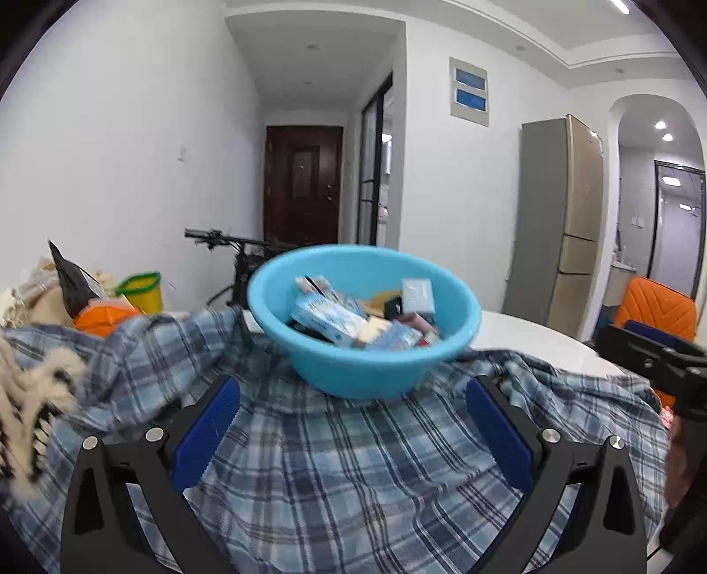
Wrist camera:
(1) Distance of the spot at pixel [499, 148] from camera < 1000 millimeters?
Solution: no
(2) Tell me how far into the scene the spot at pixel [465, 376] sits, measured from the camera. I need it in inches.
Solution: 13.4 inches
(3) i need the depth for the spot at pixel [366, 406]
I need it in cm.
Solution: 31.6 centimeters
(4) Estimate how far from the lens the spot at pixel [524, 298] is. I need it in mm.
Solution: 1719 millimeters
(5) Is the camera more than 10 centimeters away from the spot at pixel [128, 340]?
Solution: yes
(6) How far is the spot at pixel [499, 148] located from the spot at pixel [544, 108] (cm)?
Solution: 77.3 centimeters
